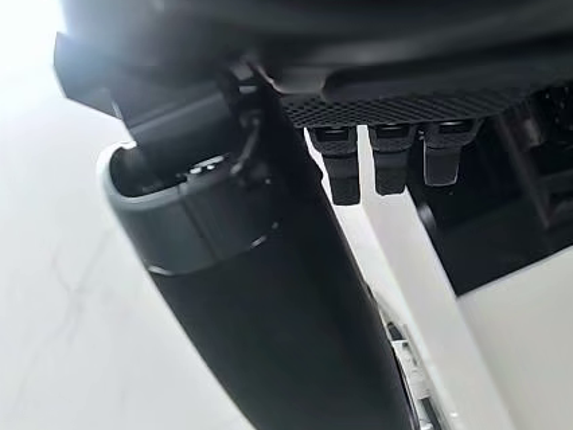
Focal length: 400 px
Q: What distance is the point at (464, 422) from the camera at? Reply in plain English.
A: The camera's distance to the point at (464, 422) comes out to 0.296 m.
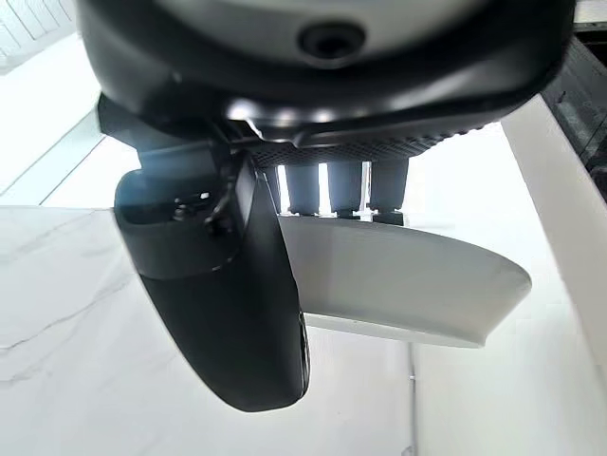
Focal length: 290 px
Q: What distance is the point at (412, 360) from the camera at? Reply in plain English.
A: The camera's distance to the point at (412, 360) comes out to 0.581 m.
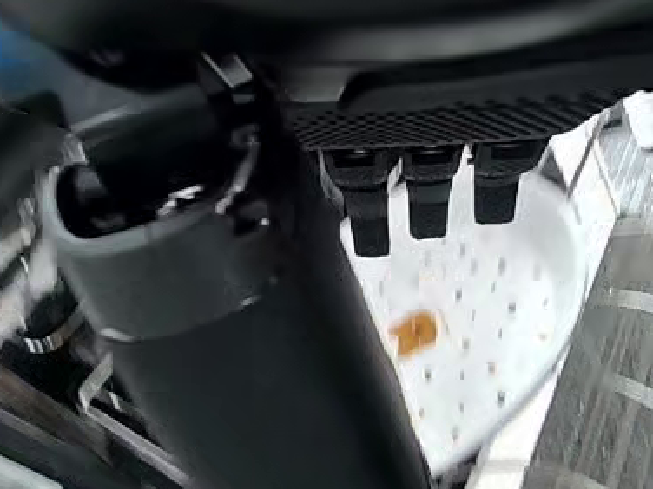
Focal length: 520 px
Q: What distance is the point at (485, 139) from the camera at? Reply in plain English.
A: The camera's distance to the point at (485, 139) comes out to 0.085 m.
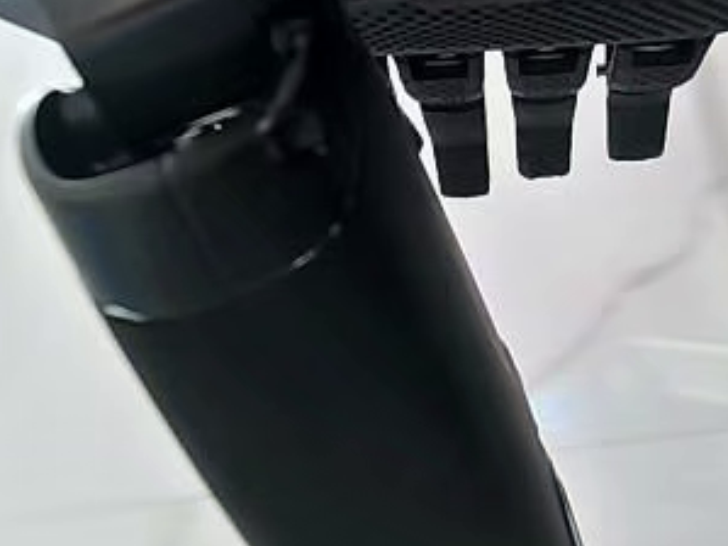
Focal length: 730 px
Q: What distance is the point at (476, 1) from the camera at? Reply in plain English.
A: The camera's distance to the point at (476, 1) comes out to 0.059 m.
